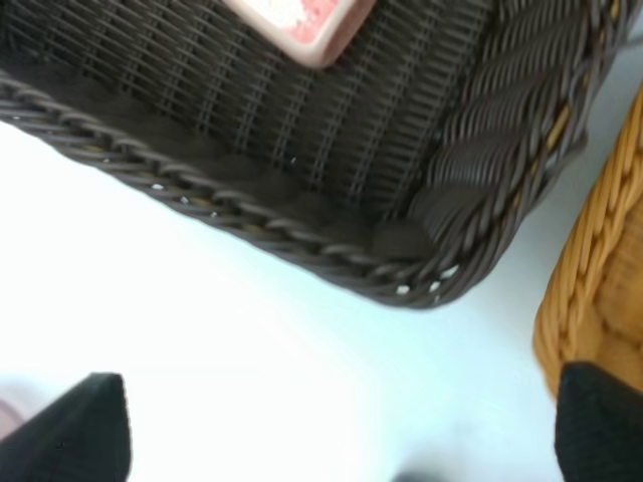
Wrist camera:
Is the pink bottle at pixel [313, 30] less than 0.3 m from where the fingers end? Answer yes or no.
Yes.
